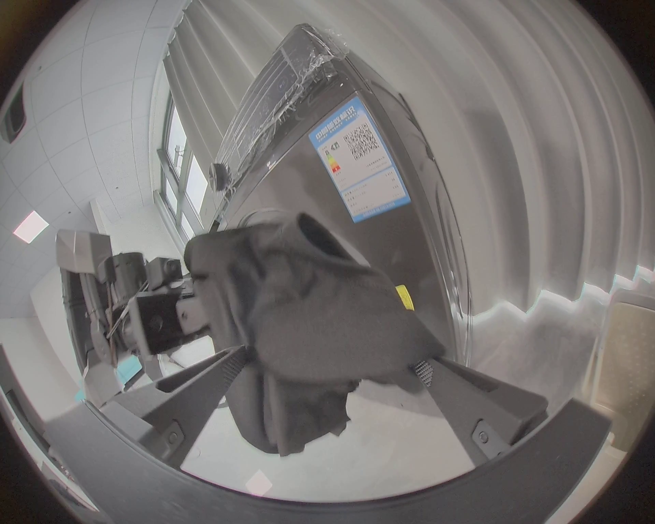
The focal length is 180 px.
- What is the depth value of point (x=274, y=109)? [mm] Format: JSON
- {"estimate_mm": 156}
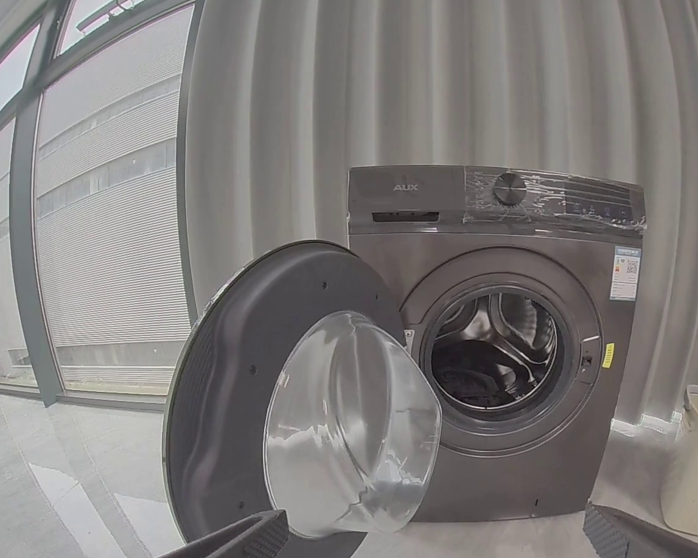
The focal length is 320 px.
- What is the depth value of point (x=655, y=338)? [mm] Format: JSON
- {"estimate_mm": 794}
